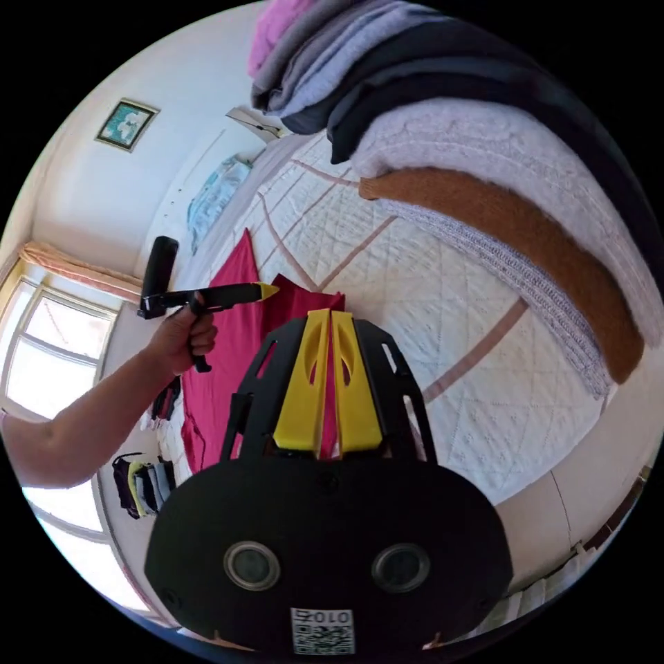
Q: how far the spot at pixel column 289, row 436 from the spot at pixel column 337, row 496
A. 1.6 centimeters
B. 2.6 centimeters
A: B
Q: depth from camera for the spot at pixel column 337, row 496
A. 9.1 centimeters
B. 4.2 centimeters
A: B
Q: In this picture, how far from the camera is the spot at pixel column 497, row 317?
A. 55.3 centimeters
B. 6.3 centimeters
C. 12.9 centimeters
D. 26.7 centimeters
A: C
